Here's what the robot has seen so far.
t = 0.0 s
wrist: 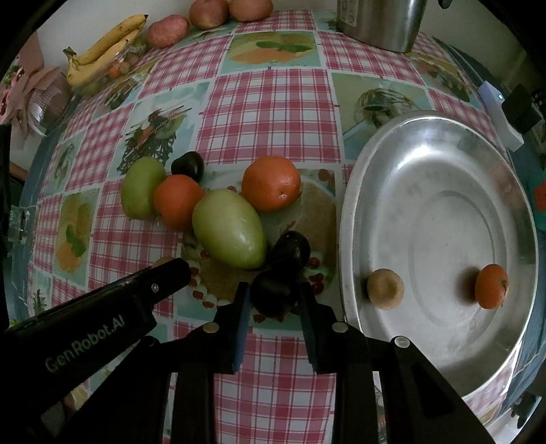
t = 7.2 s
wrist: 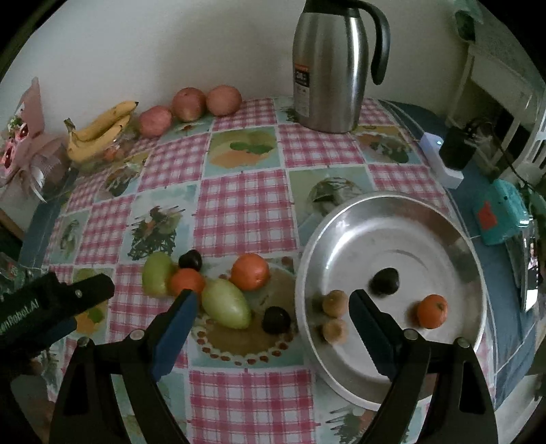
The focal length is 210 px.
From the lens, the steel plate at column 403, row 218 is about twenty-two centimetres away.
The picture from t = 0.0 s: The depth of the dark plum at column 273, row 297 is eleven centimetres.
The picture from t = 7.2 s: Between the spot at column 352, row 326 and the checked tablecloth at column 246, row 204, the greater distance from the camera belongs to the checked tablecloth at column 246, row 204.
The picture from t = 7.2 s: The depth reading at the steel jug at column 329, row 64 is twenty-two centimetres.
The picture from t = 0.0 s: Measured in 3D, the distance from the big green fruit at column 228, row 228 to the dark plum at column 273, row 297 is four centimetres.
